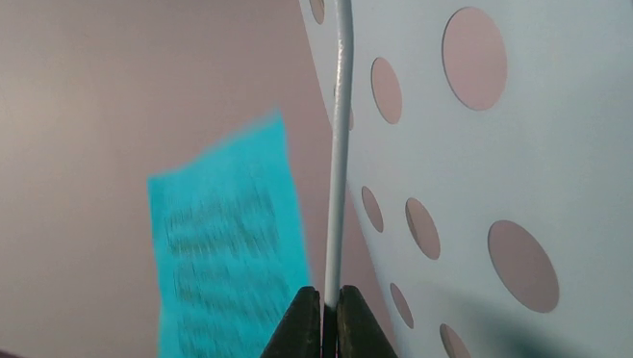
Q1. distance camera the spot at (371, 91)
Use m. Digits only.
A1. 0.129

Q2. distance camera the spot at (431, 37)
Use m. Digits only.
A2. 0.089

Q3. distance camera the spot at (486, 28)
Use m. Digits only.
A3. 0.072

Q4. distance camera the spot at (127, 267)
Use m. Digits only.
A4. 0.607

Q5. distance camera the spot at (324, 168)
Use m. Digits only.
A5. 0.747

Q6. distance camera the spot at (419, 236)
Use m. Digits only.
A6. 0.127

